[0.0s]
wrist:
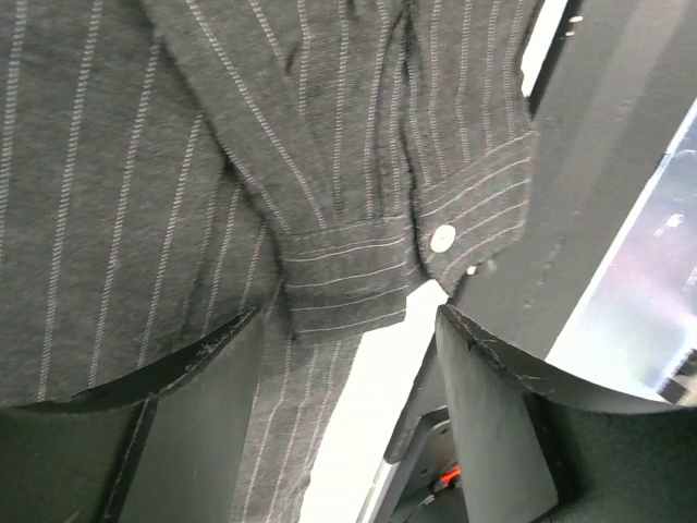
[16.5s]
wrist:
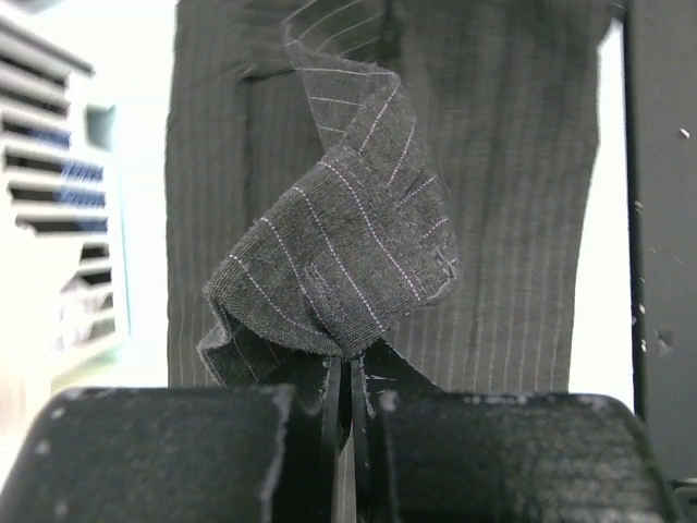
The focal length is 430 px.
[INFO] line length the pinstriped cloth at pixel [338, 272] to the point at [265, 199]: 27.7 cm.
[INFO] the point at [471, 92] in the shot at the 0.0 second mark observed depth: 14.7 cm.
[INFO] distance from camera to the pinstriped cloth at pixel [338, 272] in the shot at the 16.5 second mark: 10.4 cm.
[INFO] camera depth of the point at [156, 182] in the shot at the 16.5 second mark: 38.5 cm.
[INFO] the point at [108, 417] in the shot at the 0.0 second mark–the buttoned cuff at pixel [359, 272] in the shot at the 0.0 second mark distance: 10.8 cm.
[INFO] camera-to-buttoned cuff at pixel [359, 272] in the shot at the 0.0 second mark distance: 15.7 cm.
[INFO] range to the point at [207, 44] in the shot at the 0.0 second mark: 9.6 cm.
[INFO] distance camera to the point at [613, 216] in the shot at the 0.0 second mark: 24.3 cm.
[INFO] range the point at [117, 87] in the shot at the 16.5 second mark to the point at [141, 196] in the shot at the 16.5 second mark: 10.3 cm.
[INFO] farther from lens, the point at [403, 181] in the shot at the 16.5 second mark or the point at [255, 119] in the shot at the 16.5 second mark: The point at [255, 119] in the shot at the 16.5 second mark.
